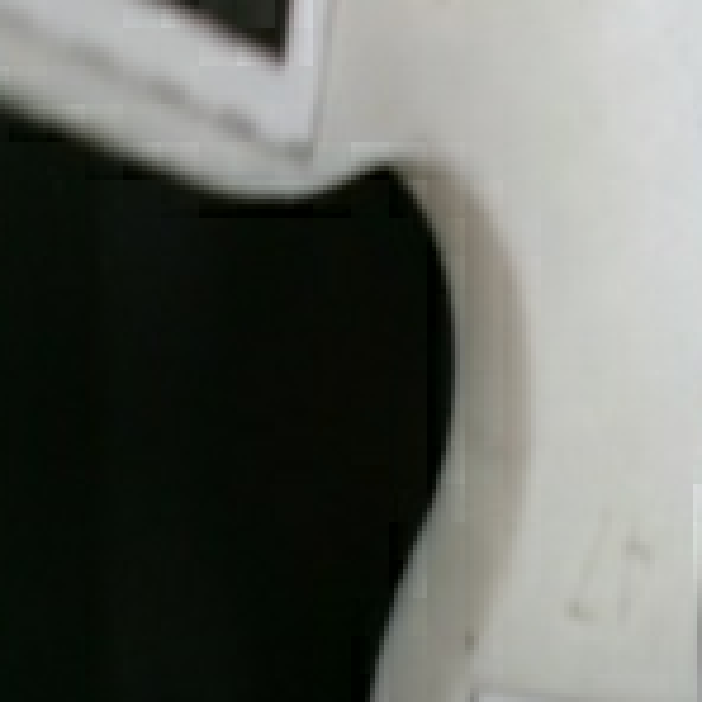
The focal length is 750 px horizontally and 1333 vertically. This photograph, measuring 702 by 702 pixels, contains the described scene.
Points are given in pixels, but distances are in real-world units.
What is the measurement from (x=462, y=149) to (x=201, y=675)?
54mm

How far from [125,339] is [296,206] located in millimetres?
26

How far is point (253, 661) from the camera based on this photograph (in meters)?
0.099

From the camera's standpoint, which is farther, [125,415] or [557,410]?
[125,415]

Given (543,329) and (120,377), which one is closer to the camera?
(543,329)

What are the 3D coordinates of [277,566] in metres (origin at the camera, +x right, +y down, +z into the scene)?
(-0.010, 0.016, 0.100)

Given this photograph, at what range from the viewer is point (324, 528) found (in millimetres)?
102

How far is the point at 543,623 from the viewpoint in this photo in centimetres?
7.4

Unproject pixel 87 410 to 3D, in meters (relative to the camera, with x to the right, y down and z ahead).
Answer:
(-0.036, 0.004, 0.100)

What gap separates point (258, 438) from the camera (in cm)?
10.2

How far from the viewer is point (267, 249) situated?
0.105 metres

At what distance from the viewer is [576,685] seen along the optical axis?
0.075 metres

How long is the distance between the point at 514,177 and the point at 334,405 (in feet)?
0.135

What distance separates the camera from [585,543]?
74mm

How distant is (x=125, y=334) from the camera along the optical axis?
0.333ft

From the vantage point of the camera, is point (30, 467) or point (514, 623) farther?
point (30, 467)

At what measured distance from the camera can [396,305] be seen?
0.106 metres

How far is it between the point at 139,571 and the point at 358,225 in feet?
0.132

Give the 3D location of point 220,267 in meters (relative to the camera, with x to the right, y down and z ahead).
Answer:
(-0.018, -0.007, 0.104)

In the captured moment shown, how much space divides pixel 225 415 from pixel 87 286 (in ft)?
0.070

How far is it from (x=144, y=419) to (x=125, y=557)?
1.1 cm
